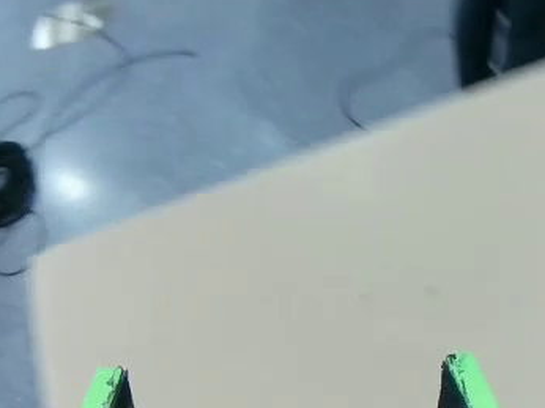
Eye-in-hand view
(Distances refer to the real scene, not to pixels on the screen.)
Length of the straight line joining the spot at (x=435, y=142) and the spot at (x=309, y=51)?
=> 145 cm.
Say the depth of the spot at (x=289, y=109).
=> 182 cm.
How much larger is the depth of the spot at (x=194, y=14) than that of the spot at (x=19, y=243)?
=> 37 cm.
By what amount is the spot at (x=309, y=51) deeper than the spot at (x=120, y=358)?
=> 142 cm.
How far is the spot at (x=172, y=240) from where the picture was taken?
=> 56 cm.
